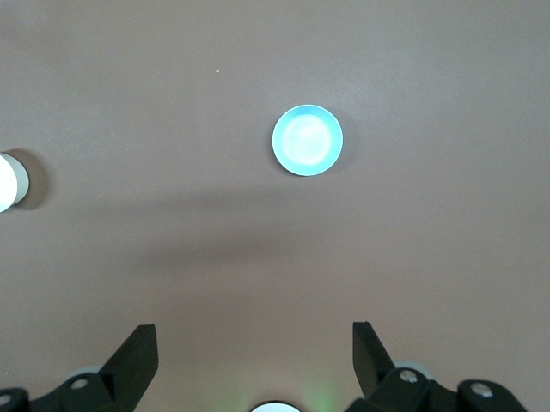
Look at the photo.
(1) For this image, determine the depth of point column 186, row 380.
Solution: Roughly 72 centimeters from the viewpoint.
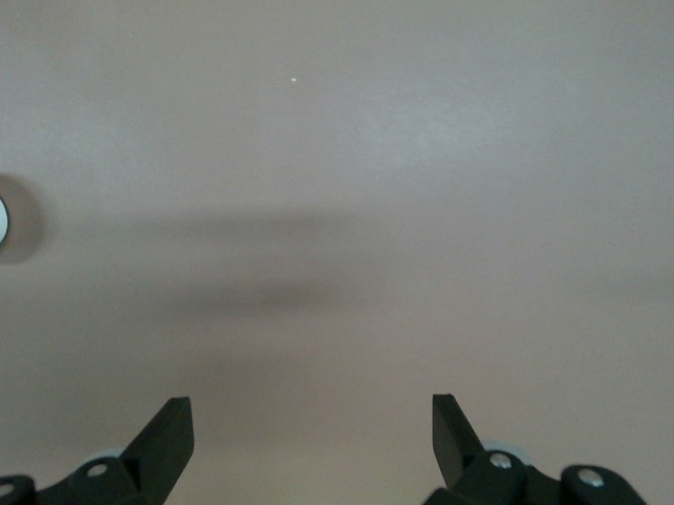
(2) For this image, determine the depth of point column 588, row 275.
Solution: Roughly 52 centimeters from the viewpoint.
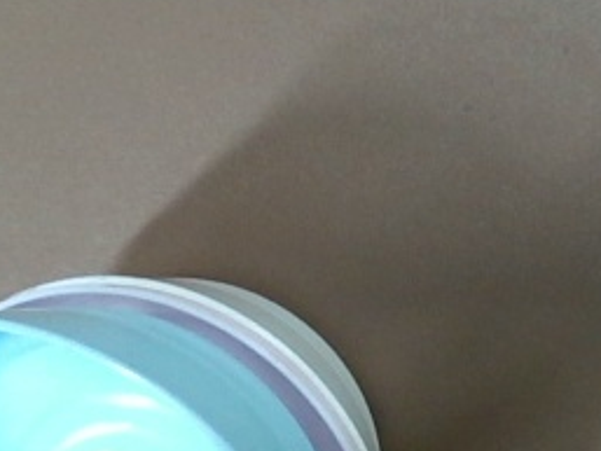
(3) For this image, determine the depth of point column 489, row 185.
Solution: Roughly 22 centimeters from the viewpoint.
